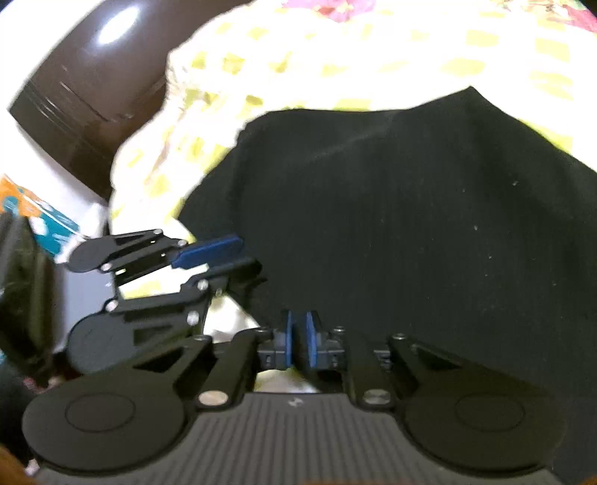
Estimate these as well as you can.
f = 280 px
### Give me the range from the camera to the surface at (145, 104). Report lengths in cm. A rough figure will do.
66 centimetres

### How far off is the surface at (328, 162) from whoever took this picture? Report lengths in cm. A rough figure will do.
25 centimetres

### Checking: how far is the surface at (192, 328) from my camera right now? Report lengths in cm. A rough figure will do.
16 centimetres

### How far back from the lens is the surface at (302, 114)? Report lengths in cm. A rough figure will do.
30 centimetres

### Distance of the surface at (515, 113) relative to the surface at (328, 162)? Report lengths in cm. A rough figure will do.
19 centimetres

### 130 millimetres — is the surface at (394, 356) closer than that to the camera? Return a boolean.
true

